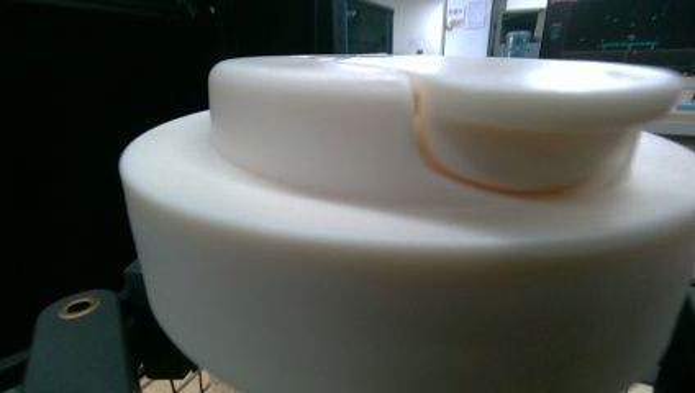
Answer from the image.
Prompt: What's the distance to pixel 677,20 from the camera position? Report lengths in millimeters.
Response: 1300 mm

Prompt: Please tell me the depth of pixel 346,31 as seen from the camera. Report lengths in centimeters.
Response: 126.2 cm

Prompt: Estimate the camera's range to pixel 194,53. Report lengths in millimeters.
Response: 1131 mm

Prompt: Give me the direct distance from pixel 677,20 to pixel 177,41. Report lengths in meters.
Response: 1.745 m

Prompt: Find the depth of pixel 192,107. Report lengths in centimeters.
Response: 115.0 cm

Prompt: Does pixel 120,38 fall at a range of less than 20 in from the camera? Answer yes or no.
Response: no

